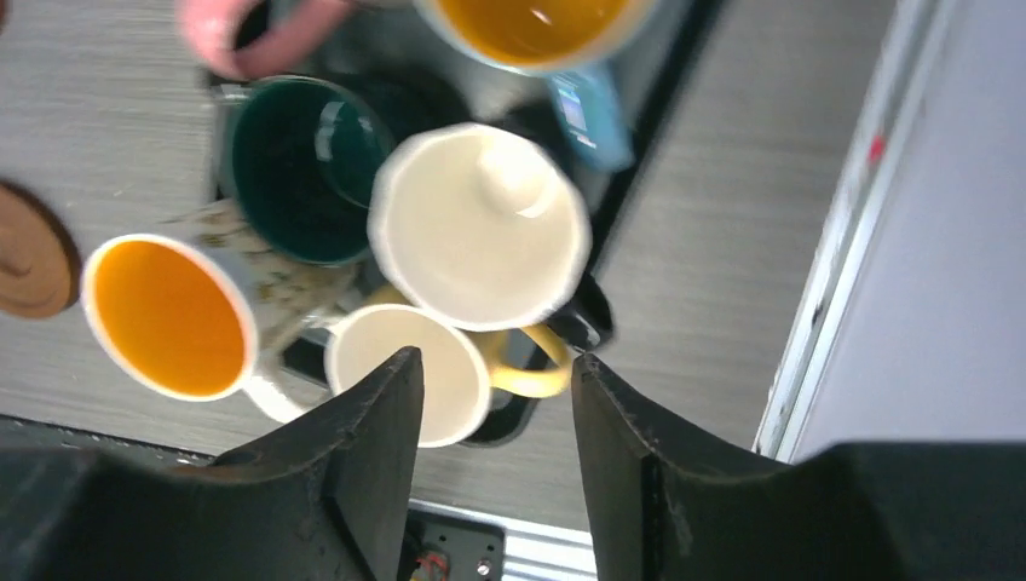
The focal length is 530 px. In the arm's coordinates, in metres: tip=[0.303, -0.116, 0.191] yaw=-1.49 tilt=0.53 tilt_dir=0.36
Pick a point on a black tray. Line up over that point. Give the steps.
Black tray: pixel (382, 42)
Where the gripper would land: (526, 278)
Gap right in the image ≈ -0.094 m
Gap up in the image ≈ 0.098 m
Image right, in the arm's axes = (cos(yaw), sin(yaw)) = (cos(-1.49), sin(-1.49)) = (0.081, -0.997)
Image up, in the arm's axes = (-sin(yaw), cos(yaw)) = (0.997, 0.081)
Move = gap right × image right + gap up × image up = -0.094 × (0.081, -0.997) + 0.098 × (0.997, 0.081) = (0.090, 0.102) m
Target = tip + move = (0.303, -0.116) + (0.090, 0.102) = (0.393, -0.014) m
Length of the move = √(0.090² + 0.102²) = 0.136 m
Lined up before the move (within 0.02 m)? 0.136 ≥ 0.02, so no
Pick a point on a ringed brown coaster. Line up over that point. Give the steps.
Ringed brown coaster: pixel (40, 263)
Where the gripper would land: (526, 278)
Gap right in the image ≈ -0.379 m
Gap up in the image ≈ -0.048 m (measured in the arm's xy plane; from this camera angle, the point appears above the landing spot)
Image right, in the arm's axes = (cos(yaw), sin(yaw)) = (cos(-1.49), sin(-1.49)) = (0.081, -0.997)
Image up, in the arm's axes = (-sin(yaw), cos(yaw)) = (0.997, 0.081)
Move = gap right × image right + gap up × image up = -0.379 × (0.081, -0.997) + (-0.048) × (0.997, 0.081) = (-0.079, 0.374) m
Target = tip + move = (0.303, -0.116) + (-0.079, 0.374) = (0.224, 0.258) m
Length of the move = √((-0.079)² + 0.374²) = 0.382 m
Lined up before the move (within 0.02 m)? 0.382 ≥ 0.02, so no
